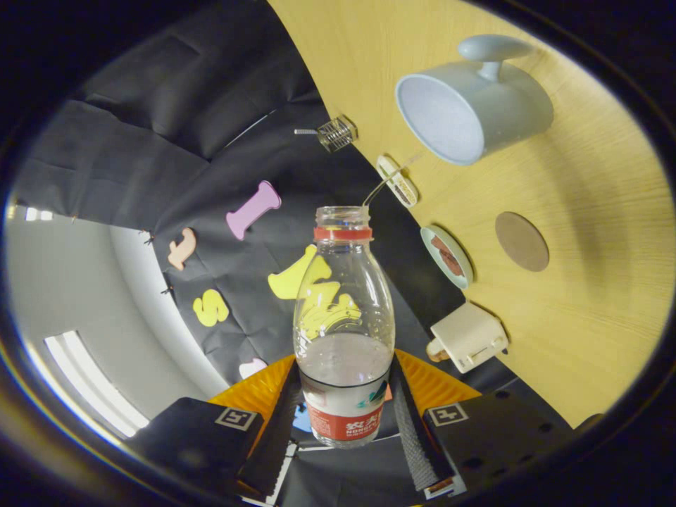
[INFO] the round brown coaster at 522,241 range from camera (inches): 8.8
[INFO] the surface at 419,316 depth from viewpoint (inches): 29.4
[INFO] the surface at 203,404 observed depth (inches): 2.4
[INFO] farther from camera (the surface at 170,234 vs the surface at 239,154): surface at 170,234
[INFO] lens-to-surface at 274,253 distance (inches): 36.8
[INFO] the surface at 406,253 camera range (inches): 29.6
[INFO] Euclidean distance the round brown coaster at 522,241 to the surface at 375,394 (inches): 10.5
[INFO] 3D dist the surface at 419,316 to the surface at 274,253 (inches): 24.9
